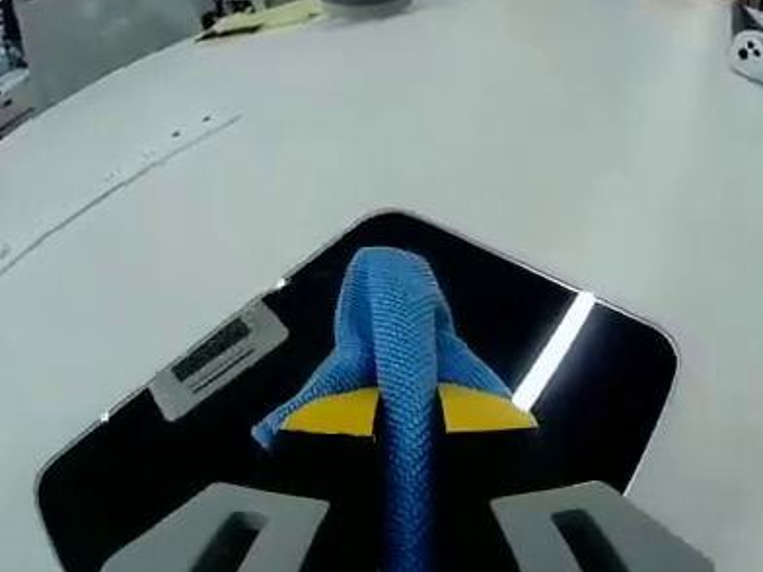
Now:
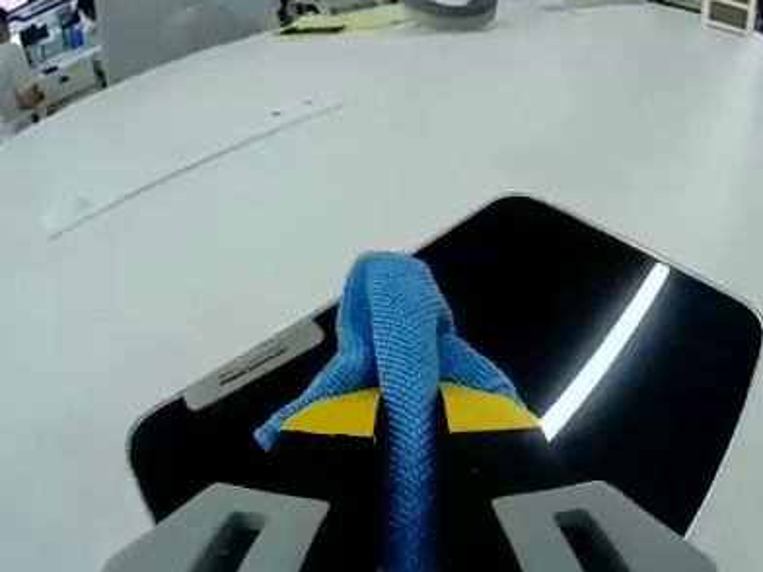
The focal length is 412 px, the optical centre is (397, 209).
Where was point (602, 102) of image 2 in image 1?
[517, 82]
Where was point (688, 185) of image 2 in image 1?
[605, 170]
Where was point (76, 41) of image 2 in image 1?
[19, 60]
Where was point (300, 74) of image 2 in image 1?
[214, 83]
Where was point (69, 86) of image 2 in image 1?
[12, 110]
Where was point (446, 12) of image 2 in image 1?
[360, 1]
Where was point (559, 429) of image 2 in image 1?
hidden
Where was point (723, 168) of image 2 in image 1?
[649, 145]
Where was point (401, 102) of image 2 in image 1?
[305, 105]
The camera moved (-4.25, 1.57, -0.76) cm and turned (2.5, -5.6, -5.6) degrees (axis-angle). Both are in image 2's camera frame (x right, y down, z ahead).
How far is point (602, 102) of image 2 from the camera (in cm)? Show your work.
Match in image 1: (517, 82)
Lens distortion: too large to triangulate
Depth by eye ≈ 34.7 cm
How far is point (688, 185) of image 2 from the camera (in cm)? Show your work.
Match in image 1: (605, 170)
Lens distortion: too large to triangulate
Depth by eye ≈ 22.5 cm
